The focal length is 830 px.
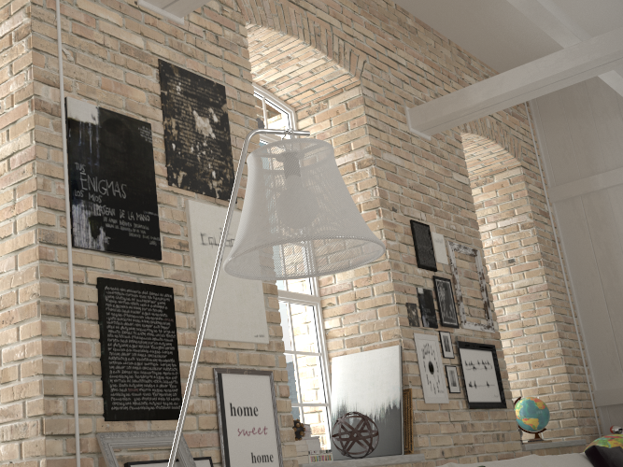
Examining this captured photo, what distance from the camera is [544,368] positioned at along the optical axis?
29.1ft

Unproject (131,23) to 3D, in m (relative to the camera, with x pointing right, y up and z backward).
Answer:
(-1.02, 1.19, -4.61)

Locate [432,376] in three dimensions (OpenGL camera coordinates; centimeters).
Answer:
(89, -107, -642)

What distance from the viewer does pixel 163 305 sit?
4226mm

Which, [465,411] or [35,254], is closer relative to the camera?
[35,254]

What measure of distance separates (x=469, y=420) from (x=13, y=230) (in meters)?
4.19

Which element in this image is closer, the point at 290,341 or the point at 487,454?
the point at 290,341

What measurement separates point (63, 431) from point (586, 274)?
7.17 meters

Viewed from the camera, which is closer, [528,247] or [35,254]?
[35,254]

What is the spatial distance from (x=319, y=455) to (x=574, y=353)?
15.7 ft

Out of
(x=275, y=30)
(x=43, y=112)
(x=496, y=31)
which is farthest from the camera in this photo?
(x=496, y=31)

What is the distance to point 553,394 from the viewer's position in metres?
8.78

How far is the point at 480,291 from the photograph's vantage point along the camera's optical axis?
756cm

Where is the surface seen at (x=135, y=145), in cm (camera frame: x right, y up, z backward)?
(-93, 47, -436)

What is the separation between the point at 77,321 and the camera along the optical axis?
12.4 feet

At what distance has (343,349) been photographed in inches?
255

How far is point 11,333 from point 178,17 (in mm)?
2254

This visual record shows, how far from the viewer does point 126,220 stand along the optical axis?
4.16 m

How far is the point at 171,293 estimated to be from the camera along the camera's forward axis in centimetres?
429

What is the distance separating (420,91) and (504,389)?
2.69m

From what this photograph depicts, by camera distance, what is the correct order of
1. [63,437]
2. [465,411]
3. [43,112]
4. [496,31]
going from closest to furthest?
[63,437] < [43,112] < [465,411] < [496,31]

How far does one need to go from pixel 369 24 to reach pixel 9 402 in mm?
4713

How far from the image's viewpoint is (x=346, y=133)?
6752 millimetres
